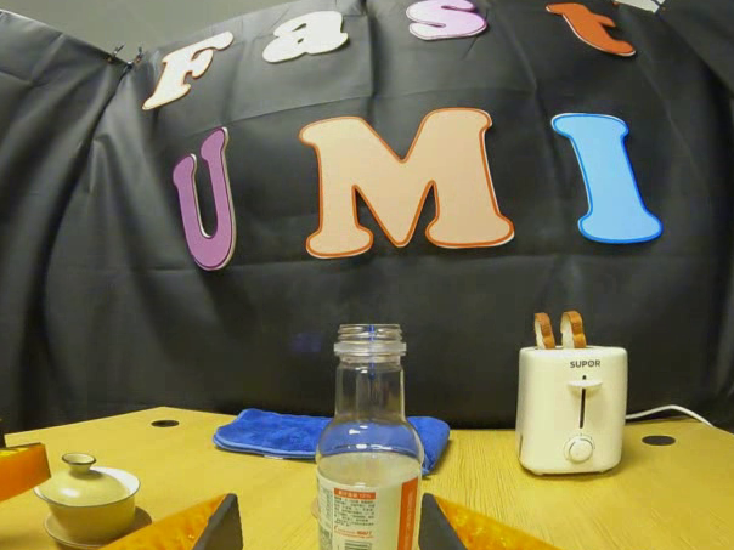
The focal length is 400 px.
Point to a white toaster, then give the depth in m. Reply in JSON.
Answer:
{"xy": [570, 409], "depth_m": 0.350}

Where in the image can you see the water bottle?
[367, 481]

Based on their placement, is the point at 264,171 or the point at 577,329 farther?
the point at 264,171

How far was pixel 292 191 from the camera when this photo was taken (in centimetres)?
76.1

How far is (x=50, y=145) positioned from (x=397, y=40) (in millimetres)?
1065

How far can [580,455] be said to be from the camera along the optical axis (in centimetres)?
32.5

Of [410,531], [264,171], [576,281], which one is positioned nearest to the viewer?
[410,531]

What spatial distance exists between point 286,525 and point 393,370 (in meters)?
0.21

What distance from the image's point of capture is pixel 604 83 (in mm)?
605

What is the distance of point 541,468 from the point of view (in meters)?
0.35

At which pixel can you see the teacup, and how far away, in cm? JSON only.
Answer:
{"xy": [90, 495], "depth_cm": 17.9}

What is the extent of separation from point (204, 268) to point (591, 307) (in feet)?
2.48

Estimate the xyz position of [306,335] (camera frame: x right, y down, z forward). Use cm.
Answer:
(-11.1, 12.6, 70.3)

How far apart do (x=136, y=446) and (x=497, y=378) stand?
597 millimetres

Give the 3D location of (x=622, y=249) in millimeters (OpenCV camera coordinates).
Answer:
(429, -67, 555)

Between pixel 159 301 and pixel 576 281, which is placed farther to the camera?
pixel 159 301

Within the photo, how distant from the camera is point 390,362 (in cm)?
19.5

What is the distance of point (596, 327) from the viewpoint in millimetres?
551

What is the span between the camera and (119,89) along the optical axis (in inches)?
43.05

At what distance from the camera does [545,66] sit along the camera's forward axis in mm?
652
